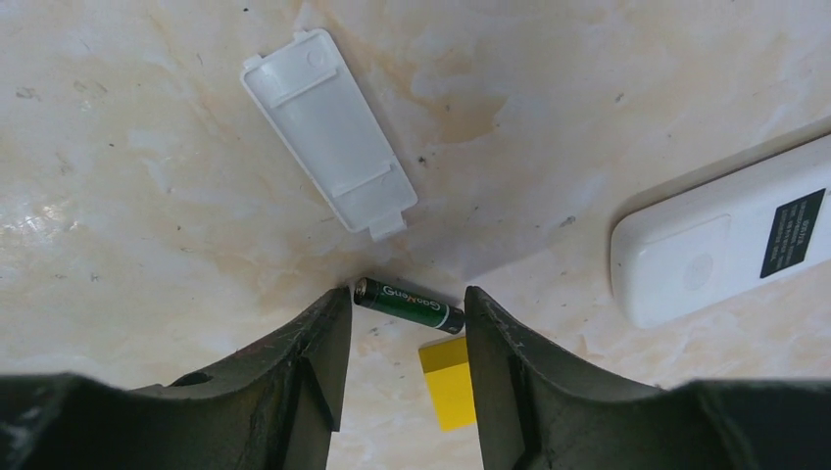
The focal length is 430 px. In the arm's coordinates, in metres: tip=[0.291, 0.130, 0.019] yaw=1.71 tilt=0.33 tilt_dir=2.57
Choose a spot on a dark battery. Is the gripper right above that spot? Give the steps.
Dark battery: at (382, 298)
Spot straight below the gripper: (404, 296)
Offset right in the image ≈ -0.008 m
Offset up in the image ≈ 0.001 m
Image right, in the arm's axes = (cos(yaw), sin(yaw)) = (cos(1.71), sin(1.71)) = (-0.139, 0.990)
Image up, in the arm's axes = (-sin(yaw), cos(yaw)) = (-0.990, -0.139)
Move = offset right * image right + offset up * image up = -0.008 * (-0.139, 0.990) + 0.001 * (-0.990, -0.139) = (0.000, -0.008) m
Goal = tip + move = (0.291, 0.130) + (0.000, -0.008) = (0.291, 0.122) m
Distance to move = sqrt(0.000^2 + (-0.008)^2) = 0.008 m
Lined up (within 0.02 m)? 0.008 < 0.02, so yes
